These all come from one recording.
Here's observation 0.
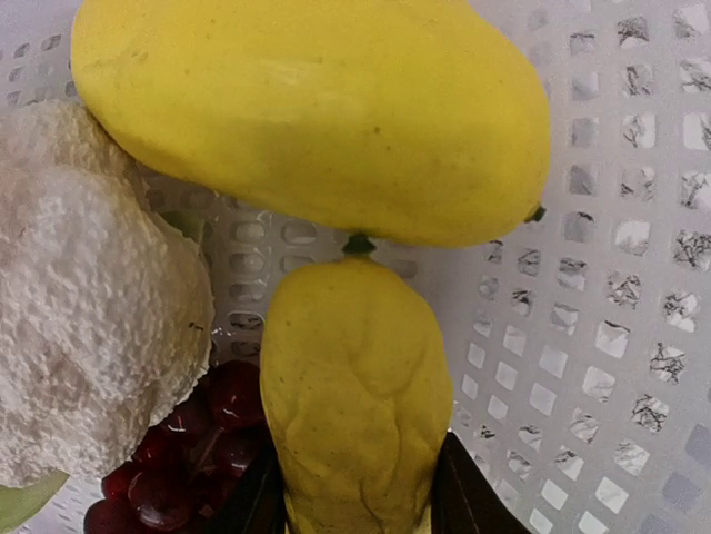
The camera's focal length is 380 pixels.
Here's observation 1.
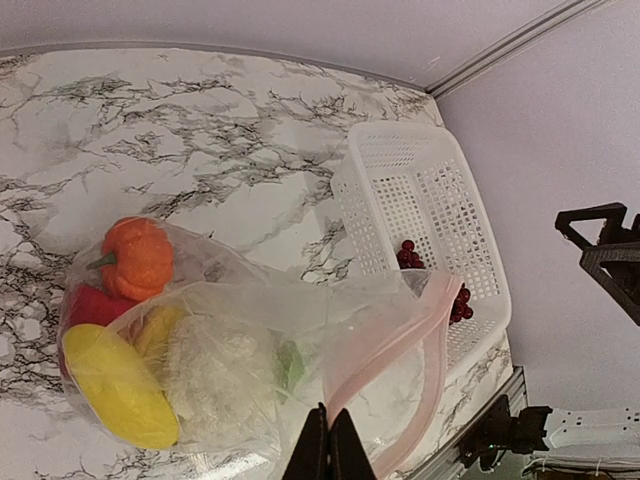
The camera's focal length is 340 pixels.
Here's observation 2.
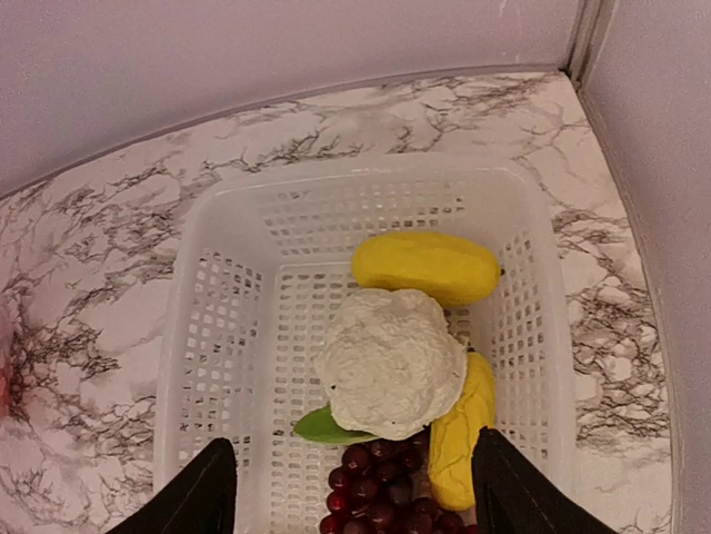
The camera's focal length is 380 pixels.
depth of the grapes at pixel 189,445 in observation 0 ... 4.2 inches.
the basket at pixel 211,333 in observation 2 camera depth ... 11.1 inches.
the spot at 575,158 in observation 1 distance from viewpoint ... 21.6 inches.
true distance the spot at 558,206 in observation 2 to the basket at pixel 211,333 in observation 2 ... 13.2 inches.
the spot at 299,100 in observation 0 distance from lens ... 2.1 inches.
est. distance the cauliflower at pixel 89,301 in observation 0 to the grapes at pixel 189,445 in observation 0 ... 2.9 inches.
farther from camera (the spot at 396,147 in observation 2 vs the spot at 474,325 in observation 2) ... The spot at 396,147 in observation 2.
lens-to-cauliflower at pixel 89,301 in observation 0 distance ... 2.1 inches.
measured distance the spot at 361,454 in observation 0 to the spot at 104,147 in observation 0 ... 3.3 inches.
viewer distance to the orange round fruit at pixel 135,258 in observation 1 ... 9.9 inches.
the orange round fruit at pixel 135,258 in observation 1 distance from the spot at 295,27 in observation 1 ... 16.8 inches.
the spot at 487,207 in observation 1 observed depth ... 28.9 inches.
